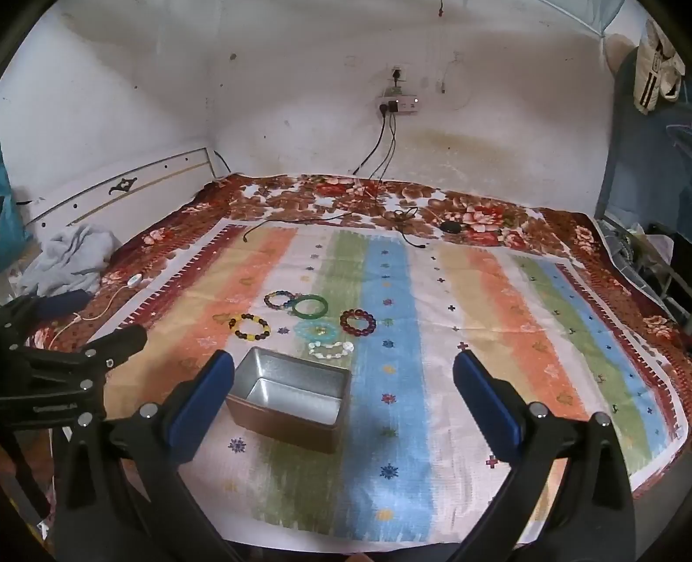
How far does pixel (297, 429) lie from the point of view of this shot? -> approximately 26.6 cm
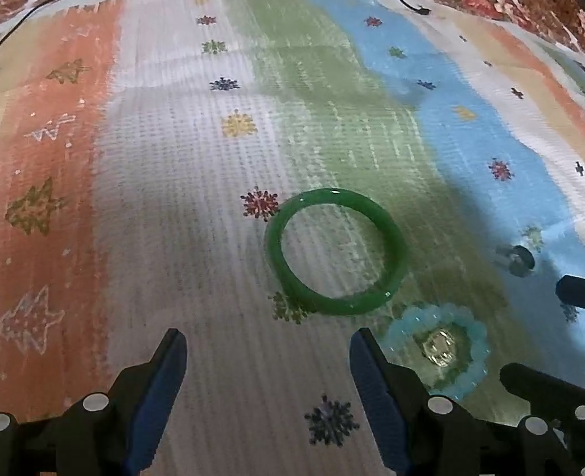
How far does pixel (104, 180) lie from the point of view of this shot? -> approximately 17.8 cm
